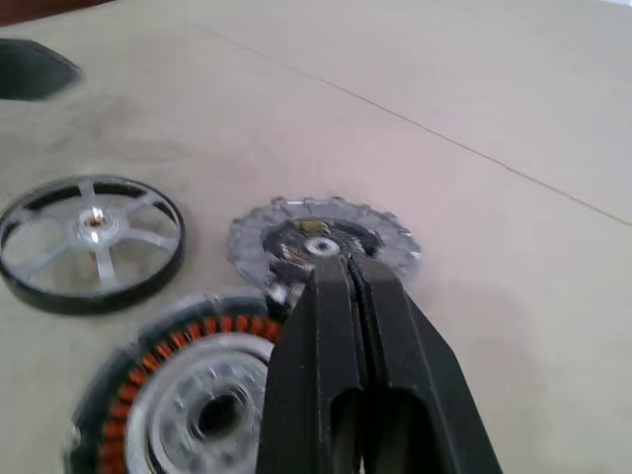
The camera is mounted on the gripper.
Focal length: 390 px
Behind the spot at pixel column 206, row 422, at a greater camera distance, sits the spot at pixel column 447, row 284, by 6 centimeters.
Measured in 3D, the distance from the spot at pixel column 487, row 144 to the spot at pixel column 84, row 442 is 27 centimeters.
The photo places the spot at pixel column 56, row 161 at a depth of 29 centimeters.
